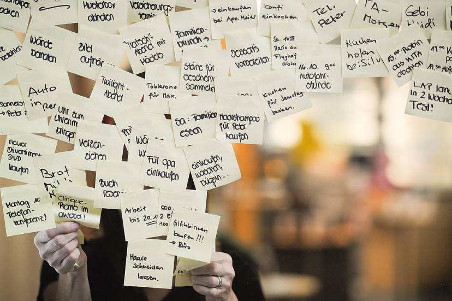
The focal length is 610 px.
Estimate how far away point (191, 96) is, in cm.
95.6
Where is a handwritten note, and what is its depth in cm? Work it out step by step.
Pixel: (404, 53)
Opposite edges: (392, 77), (417, 27)
Apparent size = √((417 - 392)² + (77 - 27)²) = 56 px
Real size ≈ 8.8 cm
Depth = focal length · real size / apparent size = 610 · 8.8 / 56 = 95.9 cm
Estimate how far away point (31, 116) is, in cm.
95.0
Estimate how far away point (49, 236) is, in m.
0.949
